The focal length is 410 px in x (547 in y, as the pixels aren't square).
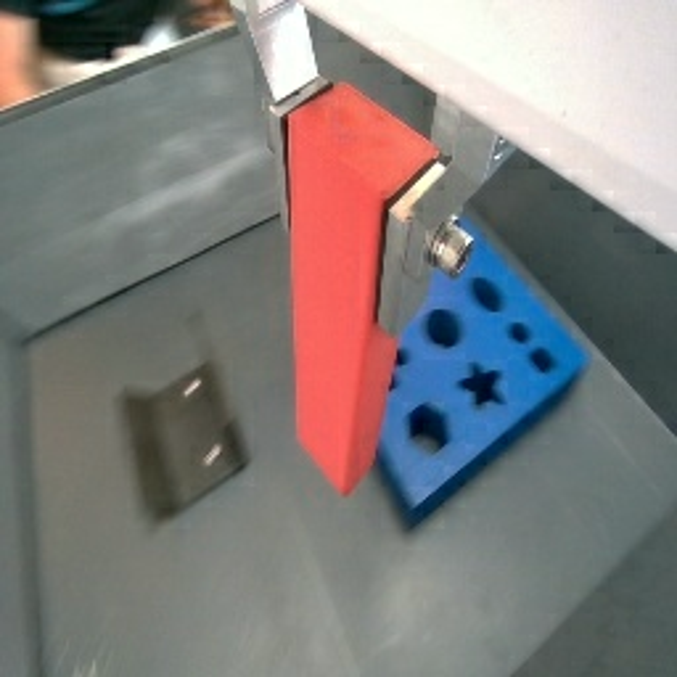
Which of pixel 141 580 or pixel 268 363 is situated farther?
pixel 268 363

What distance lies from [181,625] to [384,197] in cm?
39.0

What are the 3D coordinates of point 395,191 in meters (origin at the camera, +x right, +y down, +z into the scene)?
(0.017, -0.029, 0.108)

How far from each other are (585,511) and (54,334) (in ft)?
2.172

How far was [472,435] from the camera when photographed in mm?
399

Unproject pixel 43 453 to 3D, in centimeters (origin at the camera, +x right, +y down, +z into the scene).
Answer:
(-33.3, 10.0, 47.3)

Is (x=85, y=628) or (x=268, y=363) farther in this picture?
(x=268, y=363)

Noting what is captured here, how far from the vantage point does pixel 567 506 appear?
1.351 feet

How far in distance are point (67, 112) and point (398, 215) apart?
23.96 inches

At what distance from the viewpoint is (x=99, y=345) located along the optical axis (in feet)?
1.779

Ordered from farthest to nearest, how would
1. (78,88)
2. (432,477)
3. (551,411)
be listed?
(78,88) → (551,411) → (432,477)

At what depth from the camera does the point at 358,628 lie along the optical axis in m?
0.373

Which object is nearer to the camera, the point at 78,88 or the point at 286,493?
the point at 286,493

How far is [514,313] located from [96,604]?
0.489m

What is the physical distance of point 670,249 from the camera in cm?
41.5

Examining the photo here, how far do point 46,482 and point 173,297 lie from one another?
224mm

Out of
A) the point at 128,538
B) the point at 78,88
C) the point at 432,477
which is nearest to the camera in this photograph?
the point at 432,477

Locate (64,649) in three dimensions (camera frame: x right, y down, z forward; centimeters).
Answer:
(-24.7, 21.7, 37.9)

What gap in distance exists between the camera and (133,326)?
0.554 m

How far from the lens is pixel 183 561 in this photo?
409 millimetres

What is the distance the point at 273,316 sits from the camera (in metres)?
0.547

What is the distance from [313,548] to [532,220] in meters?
0.414

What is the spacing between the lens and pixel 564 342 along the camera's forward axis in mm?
441
